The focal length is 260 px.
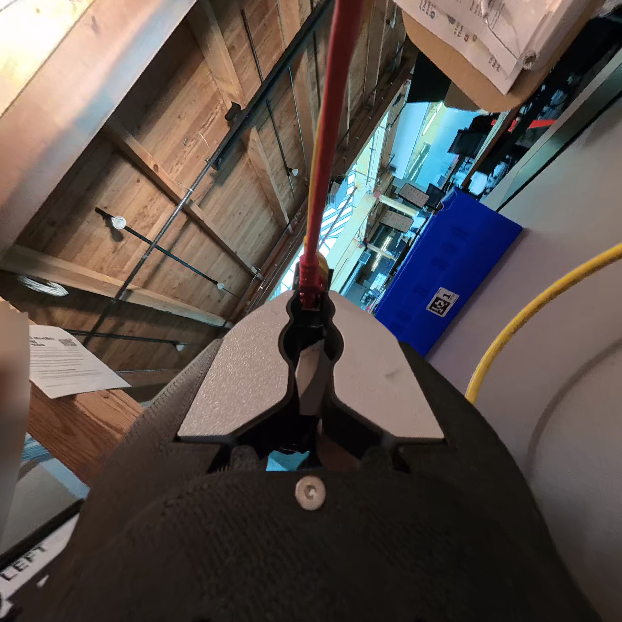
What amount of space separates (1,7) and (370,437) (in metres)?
2.269

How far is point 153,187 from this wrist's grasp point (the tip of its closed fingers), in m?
3.430

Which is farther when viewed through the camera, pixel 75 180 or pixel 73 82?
pixel 75 180

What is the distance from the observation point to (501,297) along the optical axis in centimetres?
28.9

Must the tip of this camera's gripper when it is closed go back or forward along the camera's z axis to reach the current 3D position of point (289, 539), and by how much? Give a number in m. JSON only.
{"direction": "back", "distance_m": 0.100}

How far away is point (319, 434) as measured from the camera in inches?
8.18

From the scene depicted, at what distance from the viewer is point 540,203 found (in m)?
0.332

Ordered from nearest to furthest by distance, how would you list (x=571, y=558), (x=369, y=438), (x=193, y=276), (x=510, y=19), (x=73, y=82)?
1. (x=369, y=438)
2. (x=571, y=558)
3. (x=510, y=19)
4. (x=73, y=82)
5. (x=193, y=276)

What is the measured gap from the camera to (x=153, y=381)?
4159mm

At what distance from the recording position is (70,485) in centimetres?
269.4

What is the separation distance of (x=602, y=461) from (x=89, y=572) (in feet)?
0.579

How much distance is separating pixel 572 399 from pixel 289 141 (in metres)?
5.328

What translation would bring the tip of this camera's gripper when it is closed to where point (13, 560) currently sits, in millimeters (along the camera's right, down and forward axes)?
(-559, 477, 345)

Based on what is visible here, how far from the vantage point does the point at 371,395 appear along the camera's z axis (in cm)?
7.4

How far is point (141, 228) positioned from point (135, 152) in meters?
0.960

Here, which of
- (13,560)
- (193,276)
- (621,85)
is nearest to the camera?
(621,85)

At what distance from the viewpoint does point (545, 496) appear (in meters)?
0.126

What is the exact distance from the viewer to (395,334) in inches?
16.91

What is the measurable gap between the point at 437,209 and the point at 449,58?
10.510 feet

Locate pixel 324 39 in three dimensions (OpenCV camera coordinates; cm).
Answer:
(20.4, -411.9, 395.7)

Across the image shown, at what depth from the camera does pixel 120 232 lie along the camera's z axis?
2771 mm

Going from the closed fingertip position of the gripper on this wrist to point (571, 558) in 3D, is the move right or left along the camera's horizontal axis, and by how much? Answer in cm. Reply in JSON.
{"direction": "right", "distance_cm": 10.3}

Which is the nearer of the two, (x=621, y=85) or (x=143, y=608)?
(x=143, y=608)

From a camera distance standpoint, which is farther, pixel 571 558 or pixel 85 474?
pixel 85 474

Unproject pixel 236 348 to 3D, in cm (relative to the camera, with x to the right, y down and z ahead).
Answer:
(-2.6, 1.3, 9.0)

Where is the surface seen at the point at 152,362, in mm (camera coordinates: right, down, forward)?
(-2647, 857, 4356)

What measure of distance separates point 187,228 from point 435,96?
3108 mm
